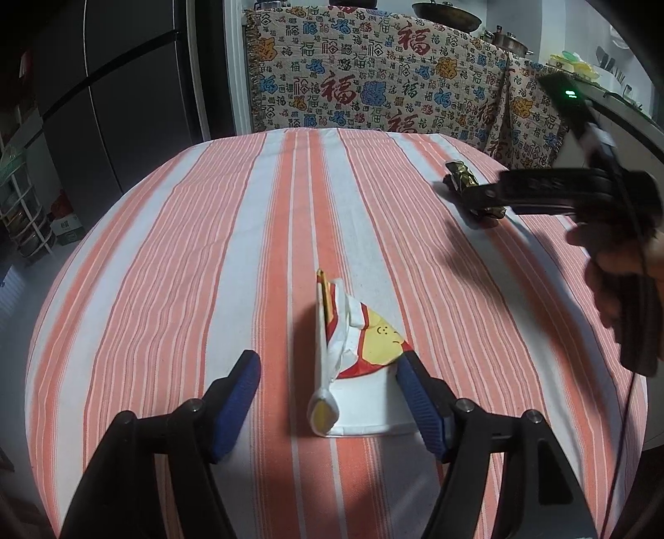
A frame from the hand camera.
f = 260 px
patterned fabric in view: yes
gold wrapper position in the image: (459,174)
estimated depth of the point at (250,280): 6.1 in
